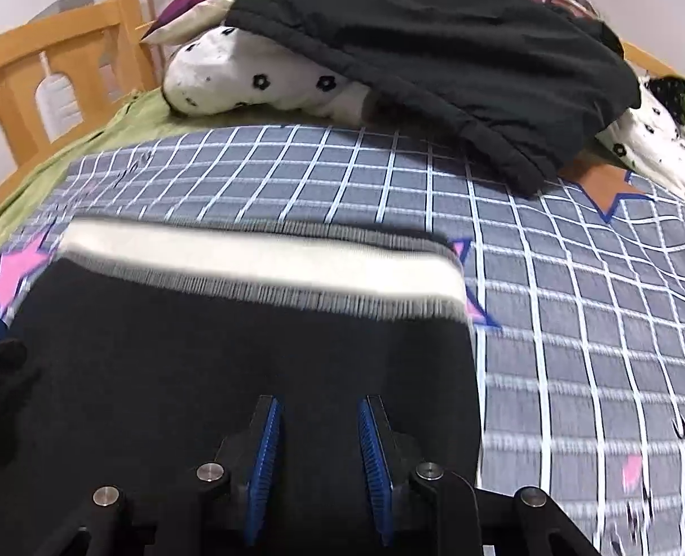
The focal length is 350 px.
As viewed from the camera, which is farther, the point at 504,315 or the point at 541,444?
the point at 504,315

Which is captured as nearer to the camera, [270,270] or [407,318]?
[407,318]

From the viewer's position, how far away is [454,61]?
313 millimetres

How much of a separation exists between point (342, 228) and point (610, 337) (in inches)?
8.53

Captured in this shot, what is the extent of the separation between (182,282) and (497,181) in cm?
32.4

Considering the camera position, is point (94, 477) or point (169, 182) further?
point (169, 182)

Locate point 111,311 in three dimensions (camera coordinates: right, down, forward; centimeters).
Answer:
(-13.4, 1.6, 17.0)

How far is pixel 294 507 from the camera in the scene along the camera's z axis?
0.314 ft

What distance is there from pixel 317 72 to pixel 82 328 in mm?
436

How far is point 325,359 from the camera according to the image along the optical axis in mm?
136

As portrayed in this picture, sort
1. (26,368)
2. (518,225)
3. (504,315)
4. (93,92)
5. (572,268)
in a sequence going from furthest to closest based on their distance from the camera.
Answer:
(93,92) → (518,225) → (572,268) → (504,315) → (26,368)

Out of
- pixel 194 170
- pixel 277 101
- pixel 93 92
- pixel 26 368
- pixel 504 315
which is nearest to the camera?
pixel 26 368

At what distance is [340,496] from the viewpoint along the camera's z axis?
0.323 ft

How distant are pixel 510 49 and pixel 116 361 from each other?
17.47 inches

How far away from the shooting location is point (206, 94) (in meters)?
0.482

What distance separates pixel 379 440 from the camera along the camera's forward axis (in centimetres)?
8.8

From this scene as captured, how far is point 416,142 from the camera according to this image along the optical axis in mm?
400

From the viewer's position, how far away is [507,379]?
187 mm

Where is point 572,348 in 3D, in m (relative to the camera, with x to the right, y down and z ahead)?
(0.161, 0.043, 0.199)

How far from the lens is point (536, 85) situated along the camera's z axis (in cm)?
29.2

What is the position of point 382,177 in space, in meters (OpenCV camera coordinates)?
(0.042, -0.105, 0.352)

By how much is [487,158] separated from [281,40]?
0.278 meters

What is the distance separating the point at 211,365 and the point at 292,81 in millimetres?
438
